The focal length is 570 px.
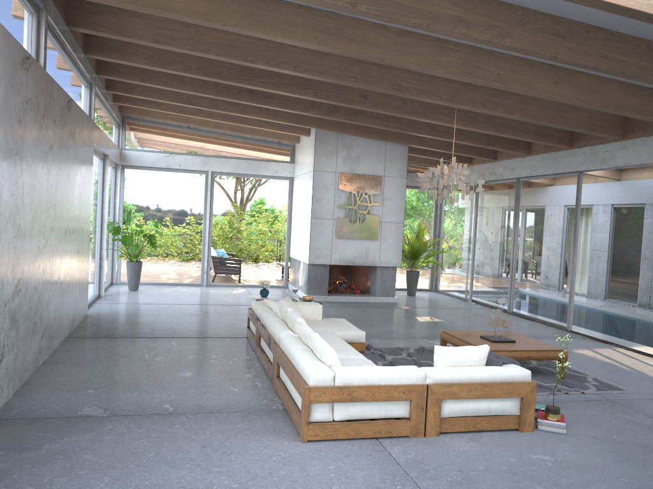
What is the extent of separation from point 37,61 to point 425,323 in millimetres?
6948

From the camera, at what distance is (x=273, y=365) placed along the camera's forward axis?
5.58 metres

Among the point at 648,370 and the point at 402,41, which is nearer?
the point at 402,41

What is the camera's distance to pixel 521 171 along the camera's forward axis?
36.2 ft

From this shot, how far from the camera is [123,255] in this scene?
502 inches

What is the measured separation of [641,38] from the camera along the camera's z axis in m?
5.69

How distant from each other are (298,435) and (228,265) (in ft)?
30.5

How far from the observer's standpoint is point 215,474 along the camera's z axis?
3.63m

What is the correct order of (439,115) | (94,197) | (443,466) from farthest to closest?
1. (94,197)
2. (439,115)
3. (443,466)

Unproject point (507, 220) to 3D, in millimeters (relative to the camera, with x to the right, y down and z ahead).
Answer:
(3748, -496, 11725)

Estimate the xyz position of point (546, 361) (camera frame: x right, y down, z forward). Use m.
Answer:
(2.82, 1.51, 7.24)

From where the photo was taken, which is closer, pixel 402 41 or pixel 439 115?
pixel 402 41

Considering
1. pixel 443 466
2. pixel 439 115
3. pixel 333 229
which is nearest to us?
pixel 443 466

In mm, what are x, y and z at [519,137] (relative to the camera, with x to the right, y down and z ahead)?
(3192, -1778, 9359)

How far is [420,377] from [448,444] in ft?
1.75

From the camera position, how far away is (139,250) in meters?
12.0

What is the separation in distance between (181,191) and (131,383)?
811 cm

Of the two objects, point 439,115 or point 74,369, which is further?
point 439,115

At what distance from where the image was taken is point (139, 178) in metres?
12.8

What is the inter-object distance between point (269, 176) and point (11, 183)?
8973 millimetres

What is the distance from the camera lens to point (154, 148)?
12.8m

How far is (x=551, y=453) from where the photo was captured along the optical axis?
4.26 meters

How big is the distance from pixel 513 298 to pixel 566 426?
673 cm
